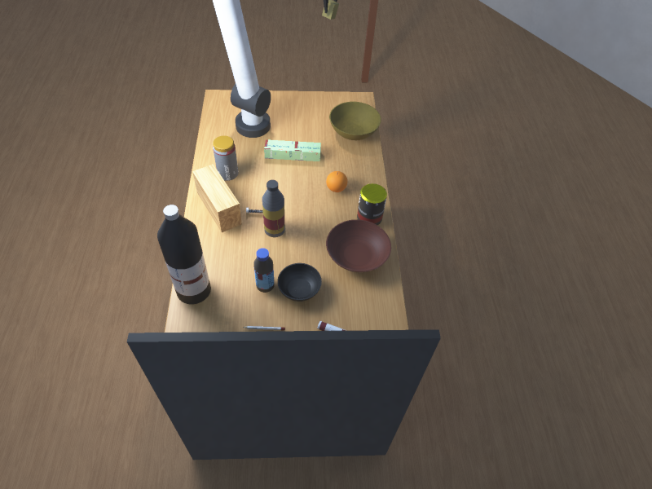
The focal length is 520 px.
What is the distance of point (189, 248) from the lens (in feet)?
3.78

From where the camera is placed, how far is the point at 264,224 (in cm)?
144.1

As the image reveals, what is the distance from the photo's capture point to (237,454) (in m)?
1.64

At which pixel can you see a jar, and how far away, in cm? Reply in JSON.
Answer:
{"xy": [226, 157], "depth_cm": 150.4}

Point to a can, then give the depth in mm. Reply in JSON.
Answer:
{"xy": [372, 203], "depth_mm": 1415}

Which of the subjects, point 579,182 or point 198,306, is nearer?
point 198,306

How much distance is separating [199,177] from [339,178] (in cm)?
40.2

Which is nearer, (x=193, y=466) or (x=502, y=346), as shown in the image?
(x=193, y=466)

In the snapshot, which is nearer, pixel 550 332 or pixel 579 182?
pixel 550 332

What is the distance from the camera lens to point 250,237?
1.46 metres

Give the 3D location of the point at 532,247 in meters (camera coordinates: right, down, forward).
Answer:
(0.899, 0.012, 2.266)

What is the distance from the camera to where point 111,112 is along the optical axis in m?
2.69

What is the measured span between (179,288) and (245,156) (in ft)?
1.82

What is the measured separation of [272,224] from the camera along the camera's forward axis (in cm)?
141.6

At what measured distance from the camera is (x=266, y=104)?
1654 millimetres

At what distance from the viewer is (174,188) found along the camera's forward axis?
238.1cm

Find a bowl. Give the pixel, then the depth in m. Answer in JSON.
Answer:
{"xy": [359, 245], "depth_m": 1.451}

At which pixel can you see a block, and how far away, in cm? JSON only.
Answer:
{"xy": [218, 198], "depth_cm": 142.2}

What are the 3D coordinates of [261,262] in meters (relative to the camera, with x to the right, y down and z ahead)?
(-0.157, 0.042, 1.259)

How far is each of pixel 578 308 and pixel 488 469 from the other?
78.1cm

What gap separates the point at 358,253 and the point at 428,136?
4.732ft
